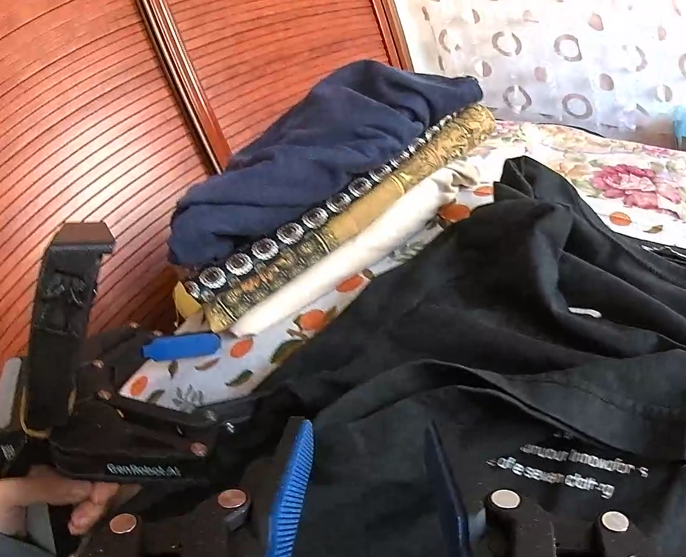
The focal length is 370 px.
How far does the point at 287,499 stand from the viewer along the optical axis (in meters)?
0.079

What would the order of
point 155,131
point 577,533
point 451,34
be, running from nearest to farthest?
point 577,533 → point 155,131 → point 451,34

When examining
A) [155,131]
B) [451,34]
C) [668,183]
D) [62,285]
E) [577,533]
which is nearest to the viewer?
[577,533]

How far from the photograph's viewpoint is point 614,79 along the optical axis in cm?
123.5

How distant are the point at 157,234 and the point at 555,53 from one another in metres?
1.811

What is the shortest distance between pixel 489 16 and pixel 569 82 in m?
0.513

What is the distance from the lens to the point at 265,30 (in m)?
0.839

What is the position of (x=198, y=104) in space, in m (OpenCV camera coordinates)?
(-0.338, -0.412, 0.773)

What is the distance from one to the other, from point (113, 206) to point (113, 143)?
0.141 meters

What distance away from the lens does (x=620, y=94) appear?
1259 millimetres

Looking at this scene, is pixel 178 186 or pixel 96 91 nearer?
pixel 96 91

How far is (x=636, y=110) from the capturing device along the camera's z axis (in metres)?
1.241

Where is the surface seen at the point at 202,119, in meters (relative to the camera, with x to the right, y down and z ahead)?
(-0.329, -0.379, 0.790)

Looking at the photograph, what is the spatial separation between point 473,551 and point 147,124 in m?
0.922

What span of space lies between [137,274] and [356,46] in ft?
3.141

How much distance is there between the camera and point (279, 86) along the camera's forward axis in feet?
3.029

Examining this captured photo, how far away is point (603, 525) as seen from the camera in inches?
2.10

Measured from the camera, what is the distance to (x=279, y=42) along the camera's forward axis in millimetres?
882

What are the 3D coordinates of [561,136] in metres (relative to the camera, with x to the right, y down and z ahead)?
(0.587, -0.418, 0.874)

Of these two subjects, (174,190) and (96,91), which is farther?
(174,190)

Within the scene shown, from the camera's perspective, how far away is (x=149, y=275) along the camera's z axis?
815mm

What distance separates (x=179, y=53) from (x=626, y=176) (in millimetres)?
1019

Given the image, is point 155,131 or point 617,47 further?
point 617,47
